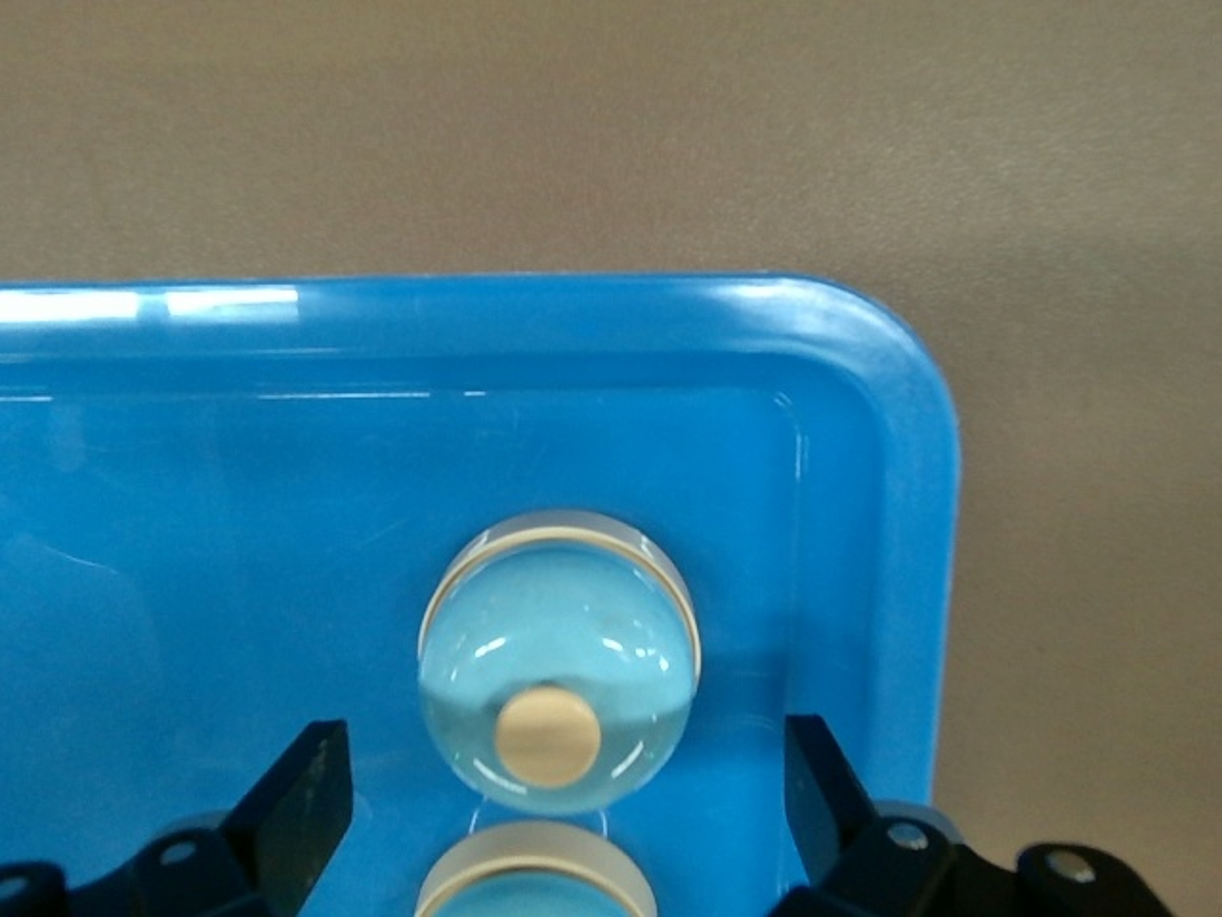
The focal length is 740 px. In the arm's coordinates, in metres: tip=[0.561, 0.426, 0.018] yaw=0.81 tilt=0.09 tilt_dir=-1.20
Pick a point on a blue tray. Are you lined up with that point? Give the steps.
Blue tray: pixel (249, 469)
Spot straight below the gripper: (566, 730)
Offset right in the image ~ -0.074 m
Offset up in the image ~ 0.056 m
Image right, in the arm's axes = (cos(yaw), sin(yaw)) = (cos(0.81), sin(0.81)) = (0.689, 0.724)
Image up, in the arm's axes = (-sin(yaw), cos(yaw)) = (-0.724, 0.689)
Move = offset right * image right + offset up * image up = -0.074 * (0.689, 0.724) + 0.056 * (-0.724, 0.689) = (-0.092, -0.015) m
Target = tip + move = (0.561, 0.426) + (-0.092, -0.015) = (0.469, 0.411) m
Distance to move = sqrt((-0.092)**2 + (-0.015)**2) = 0.093 m
Lined up (within 0.02 m)? 0.093 >= 0.02, so no
